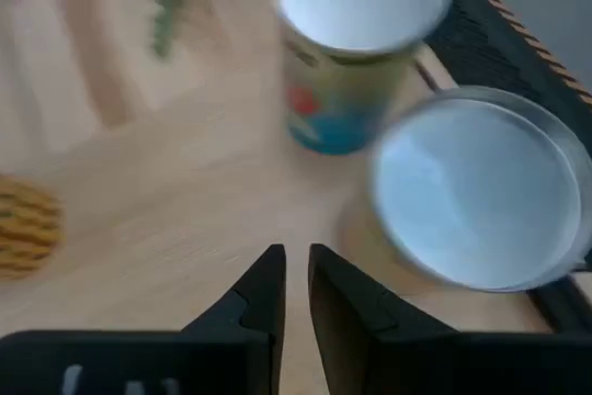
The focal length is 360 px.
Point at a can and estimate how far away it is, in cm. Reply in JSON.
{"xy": [485, 182], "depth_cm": 11.2}
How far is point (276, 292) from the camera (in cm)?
7.4
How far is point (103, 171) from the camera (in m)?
0.232
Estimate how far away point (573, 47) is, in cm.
123.5
